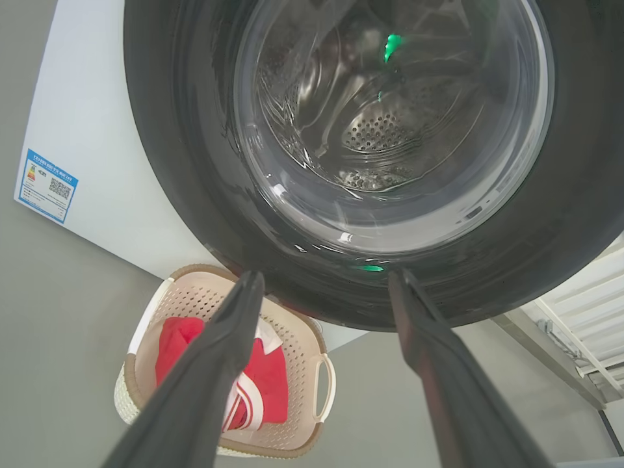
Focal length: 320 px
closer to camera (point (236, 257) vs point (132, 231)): Point (236, 257).
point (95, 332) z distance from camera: 47 centimeters.
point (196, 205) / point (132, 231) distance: 17 centimeters.
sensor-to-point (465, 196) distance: 38 centimeters.
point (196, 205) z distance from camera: 40 centimeters.
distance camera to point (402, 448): 79 centimeters.
